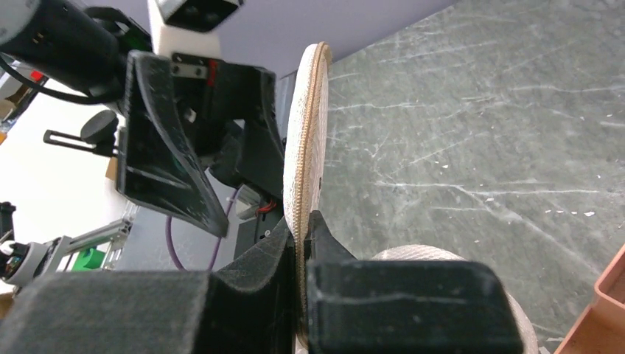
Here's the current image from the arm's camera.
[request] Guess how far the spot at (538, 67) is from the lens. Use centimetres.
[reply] About 38.8 centimeters
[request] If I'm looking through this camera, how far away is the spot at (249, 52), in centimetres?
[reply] About 66.4 centimeters
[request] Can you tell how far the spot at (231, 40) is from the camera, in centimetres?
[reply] About 64.3 centimeters
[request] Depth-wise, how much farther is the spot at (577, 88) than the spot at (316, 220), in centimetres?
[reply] About 22.8 centimeters
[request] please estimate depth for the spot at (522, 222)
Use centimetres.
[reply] About 31.3 centimeters
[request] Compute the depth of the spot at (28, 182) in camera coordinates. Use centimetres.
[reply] About 218.6 centimeters
